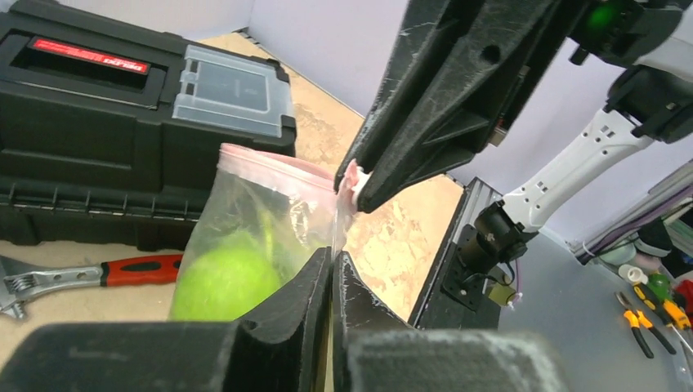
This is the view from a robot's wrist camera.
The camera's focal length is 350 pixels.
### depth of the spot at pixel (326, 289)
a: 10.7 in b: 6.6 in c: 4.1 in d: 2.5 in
c

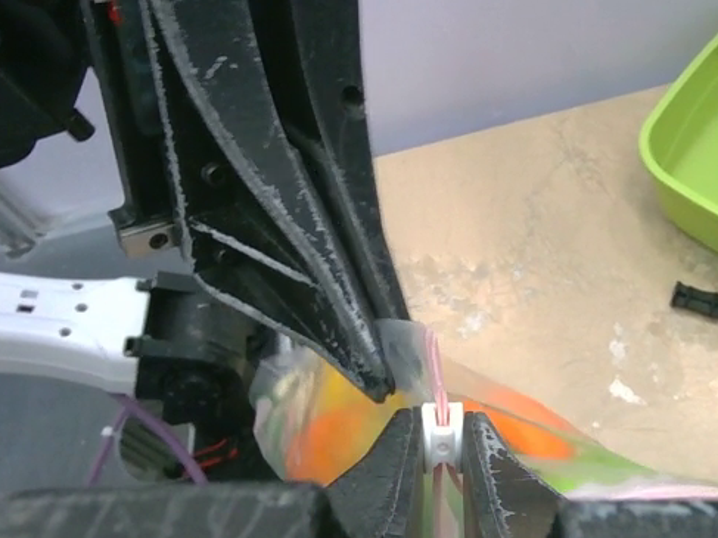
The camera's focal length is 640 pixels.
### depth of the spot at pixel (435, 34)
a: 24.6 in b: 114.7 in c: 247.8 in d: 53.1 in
a

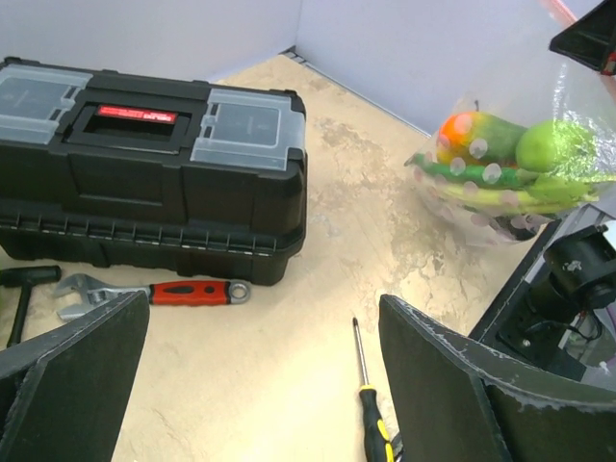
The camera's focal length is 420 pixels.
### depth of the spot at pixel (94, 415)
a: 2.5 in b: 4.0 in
b

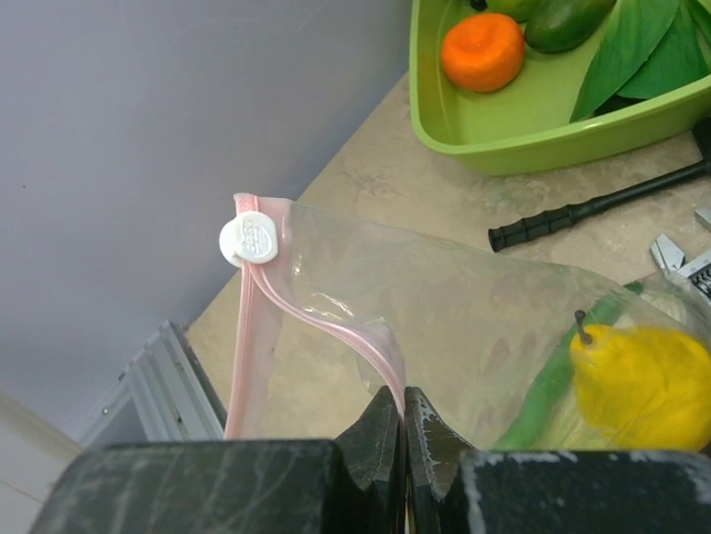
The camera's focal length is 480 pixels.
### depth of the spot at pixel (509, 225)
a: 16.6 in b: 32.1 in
a

